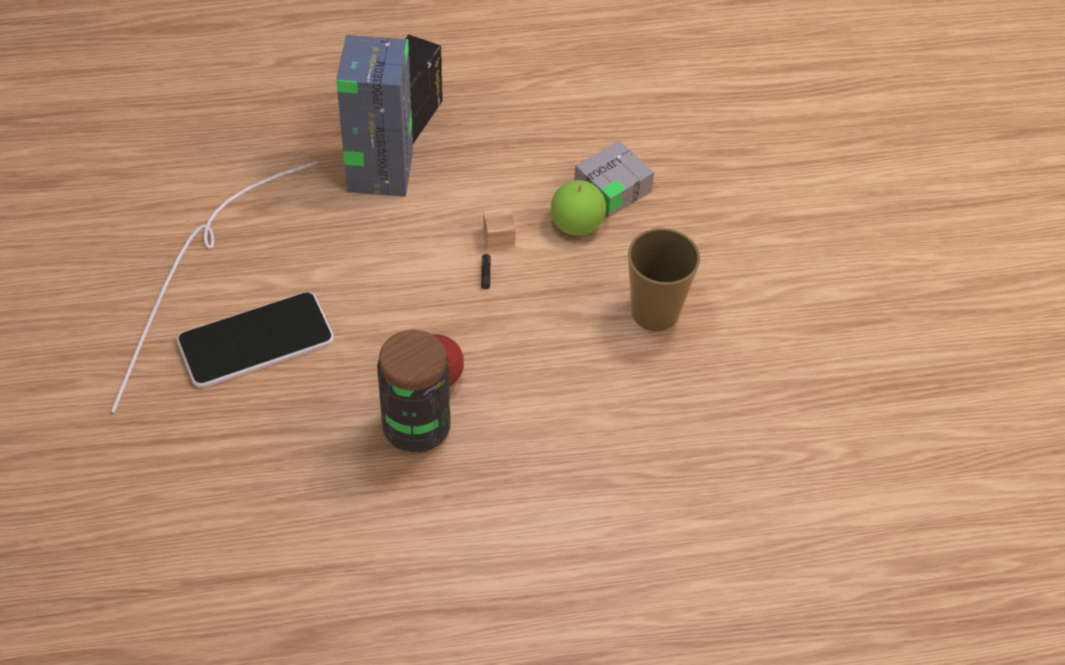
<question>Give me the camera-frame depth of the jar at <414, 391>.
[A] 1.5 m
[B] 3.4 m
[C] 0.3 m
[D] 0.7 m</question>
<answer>[A]</answer>
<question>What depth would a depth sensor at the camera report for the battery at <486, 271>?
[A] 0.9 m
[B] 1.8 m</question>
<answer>[B]</answer>
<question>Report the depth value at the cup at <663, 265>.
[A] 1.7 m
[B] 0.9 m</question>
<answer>[A]</answer>
